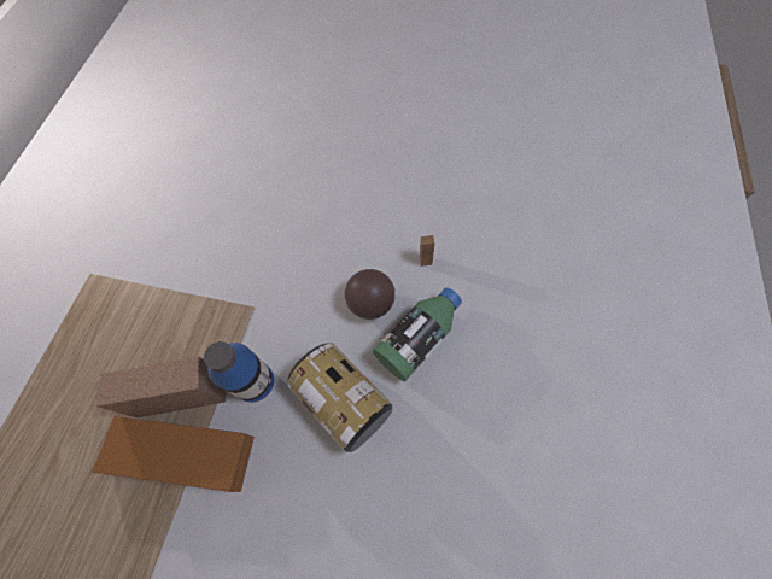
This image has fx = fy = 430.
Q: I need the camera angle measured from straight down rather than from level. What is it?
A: 25 degrees
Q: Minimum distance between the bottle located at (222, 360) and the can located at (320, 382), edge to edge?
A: 3.0 centimetres
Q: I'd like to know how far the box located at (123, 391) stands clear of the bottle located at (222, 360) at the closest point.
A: 1.0 centimetres
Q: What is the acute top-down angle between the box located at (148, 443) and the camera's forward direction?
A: 78 degrees
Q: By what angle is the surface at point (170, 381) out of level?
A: 0 degrees
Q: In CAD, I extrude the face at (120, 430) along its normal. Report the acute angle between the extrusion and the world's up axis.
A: 0 degrees
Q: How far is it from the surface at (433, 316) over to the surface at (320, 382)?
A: 15.6 centimetres
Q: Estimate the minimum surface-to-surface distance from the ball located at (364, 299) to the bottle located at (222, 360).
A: 12.5 centimetres
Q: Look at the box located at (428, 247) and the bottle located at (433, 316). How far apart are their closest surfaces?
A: 5.2 centimetres
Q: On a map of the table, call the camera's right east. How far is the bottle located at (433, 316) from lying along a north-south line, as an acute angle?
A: 47 degrees
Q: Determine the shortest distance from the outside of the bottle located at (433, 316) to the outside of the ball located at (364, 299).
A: 2.1 centimetres
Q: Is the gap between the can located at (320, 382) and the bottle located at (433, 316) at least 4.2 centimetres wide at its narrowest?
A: no
